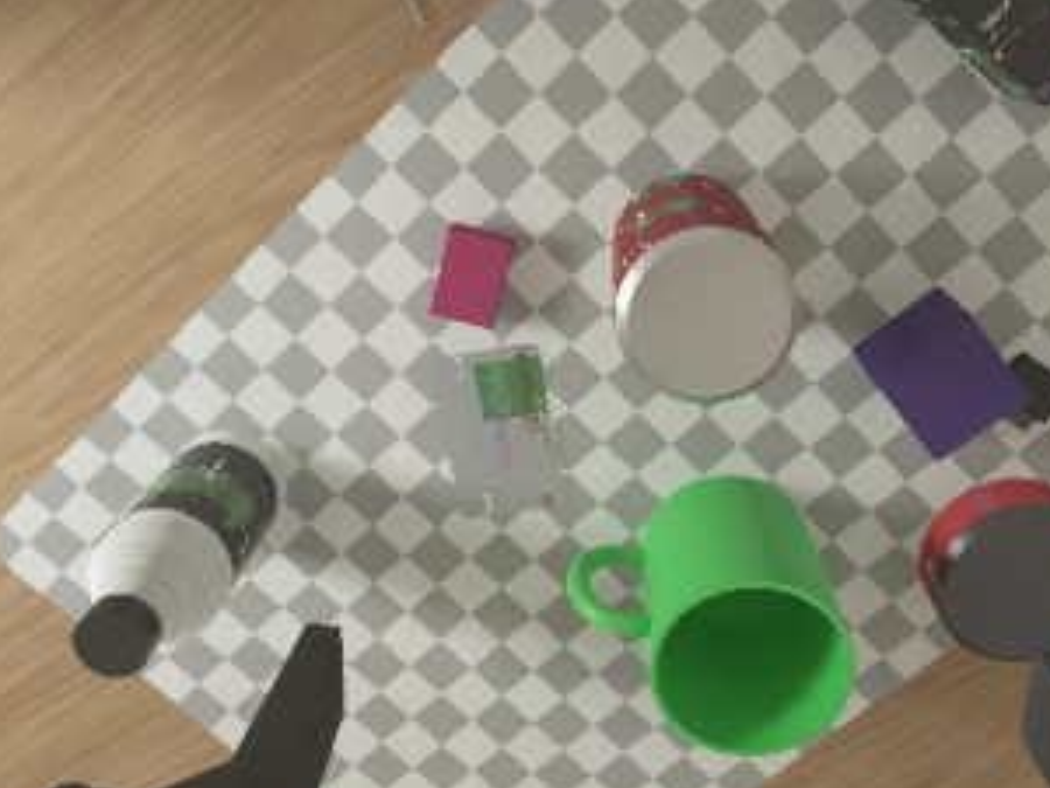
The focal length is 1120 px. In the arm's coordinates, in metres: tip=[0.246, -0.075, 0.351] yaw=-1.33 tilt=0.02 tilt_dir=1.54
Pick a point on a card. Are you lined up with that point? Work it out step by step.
Card: at (498, 429)
Spot straight below the gripper: (625, 191)
Offset right in the image ~ -0.057 m
Offset up in the image ~ -0.118 m
Image right, in the arm's axes = (cos(yaw), sin(yaw)) = (cos(-1.33), sin(-1.33)) = (0.238, -0.971)
Image up, in the arm's axes = (-sin(yaw), cos(yaw)) = (0.971, 0.238)
Move = offset right * image right + offset up * image up = -0.057 * (0.238, -0.971) + (-0.118) * (0.971, 0.238) = (-0.128, 0.027) m
New position = tip + move = (0.246, -0.075) + (-0.128, 0.027) = (0.118, -0.048) m
Distance to move = sqrt((-0.128)**2 + 0.027**2) = 0.131 m
Lined up (within 0.02 m)? 0.131 >= 0.02, so no
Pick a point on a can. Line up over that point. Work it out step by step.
Can: at (701, 292)
Spot straight below the gripper: (625, 191)
Offset right in the image ~ 0.024 m
Offset up in the image ~ -0.014 m
Image right, in the arm's axes = (cos(yaw), sin(yaw)) = (cos(-1.33), sin(-1.33)) = (0.238, -0.971)
Image up, in the arm's axes = (-sin(yaw), cos(yaw)) = (0.971, 0.238)
Move = offset right * image right + offset up * image up = 0.024 * (0.238, -0.971) + (-0.014) * (0.971, 0.238) = (-0.008, -0.027) m
New position = tip + move = (0.246, -0.075) + (-0.008, -0.027) = (0.238, -0.102) m
Distance to move = sqrt((-0.008)**2 + (-0.027)**2) = 0.028 m
Lined up before moving (within 0.02 m)? 0.028 >= 0.02, so no
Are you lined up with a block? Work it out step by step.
Block: at (470, 274)
Spot straight below the gripper: (625, 191)
Offset right in the image ~ -0.069 m
Offset up in the image ~ -0.038 m
Image right, in the arm's axes = (cos(yaw), sin(yaw)) = (cos(-1.33), sin(-1.33)) = (0.238, -0.971)
Image up, in the arm's axes = (-sin(yaw), cos(yaw)) = (0.971, 0.238)
Move = offset right * image right + offset up * image up = -0.069 * (0.238, -0.971) + (-0.038) * (0.971, 0.238) = (-0.053, 0.058) m
New position = tip + move = (0.246, -0.075) + (-0.053, 0.058) = (0.193, -0.017) m
Distance to move = sqrt((-0.053)**2 + 0.058**2) = 0.079 m
Lined up (within 0.02 m)? 0.079 >= 0.02, so no
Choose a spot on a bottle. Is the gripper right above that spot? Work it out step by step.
Bottle: at (180, 551)
Spot straight below the gripper: (625, 191)
Offset right in the image ~ -0.178 m
Offset up in the image ~ -0.133 m
Image right, in the arm's axes = (cos(yaw), sin(yaw)) = (cos(-1.33), sin(-1.33)) = (0.238, -0.971)
Image up, in the arm's axes = (-sin(yaw), cos(yaw)) = (0.971, 0.238)
Move = offset right * image right + offset up * image up = -0.178 * (0.238, -0.971) + (-0.133) * (0.971, 0.238) = (-0.172, 0.141) m
New position = tip + move = (0.246, -0.075) + (-0.172, 0.141) = (0.074, 0.066) m
Distance to move = sqrt((-0.172)**2 + 0.141**2) = 0.222 m
Lined up (within 0.02 m)? 0.222 >= 0.02, so no
